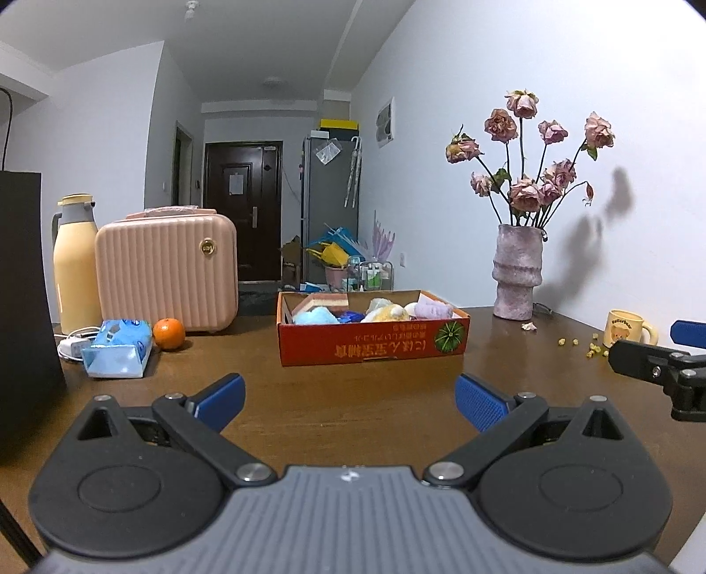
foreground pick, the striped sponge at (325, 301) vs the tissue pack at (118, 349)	tissue pack
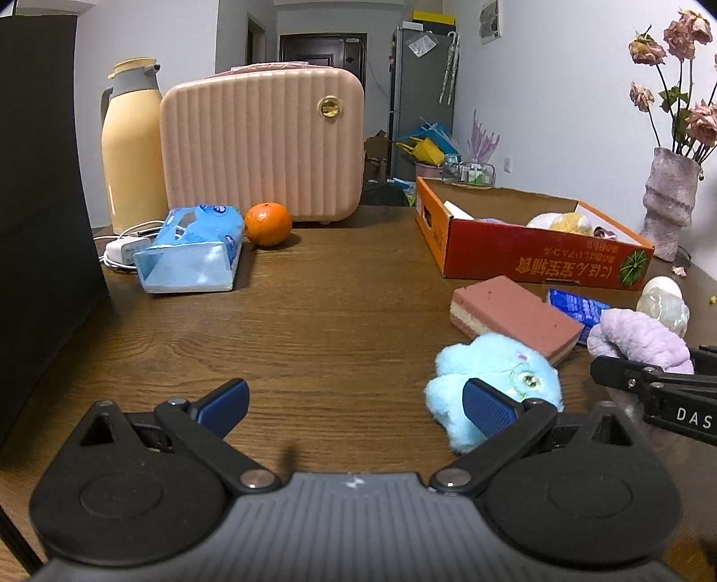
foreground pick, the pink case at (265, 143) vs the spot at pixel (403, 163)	pink case at (265, 143)
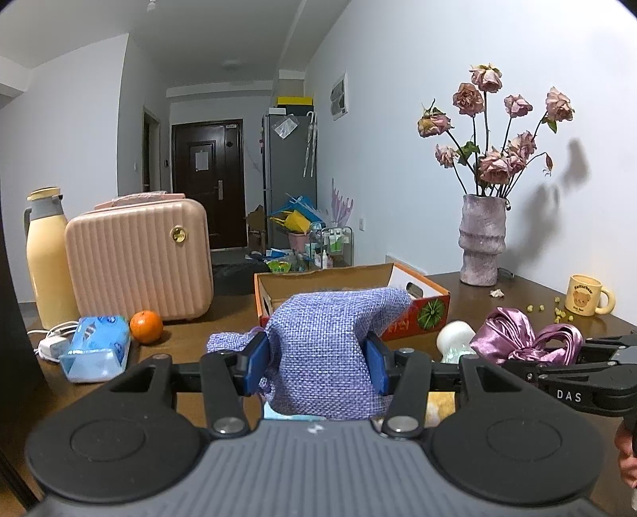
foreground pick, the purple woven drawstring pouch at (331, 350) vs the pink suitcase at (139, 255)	purple woven drawstring pouch
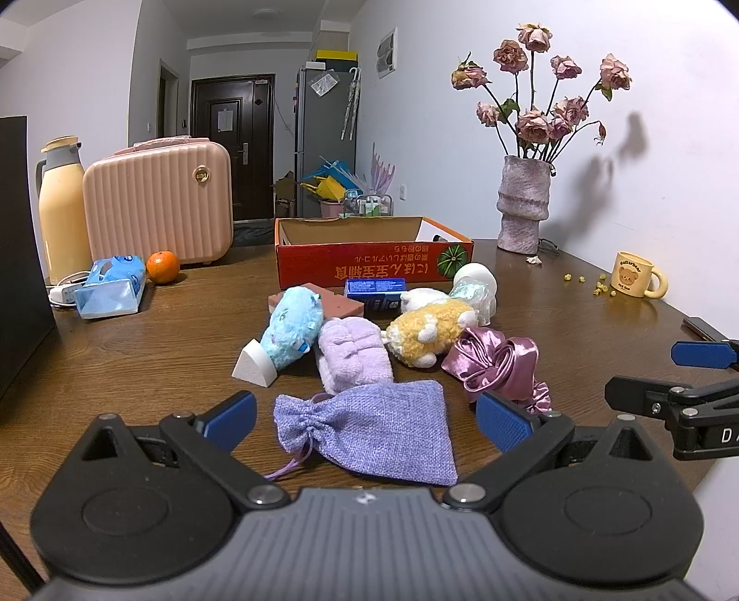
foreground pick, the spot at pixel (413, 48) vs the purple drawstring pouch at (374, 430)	purple drawstring pouch at (374, 430)
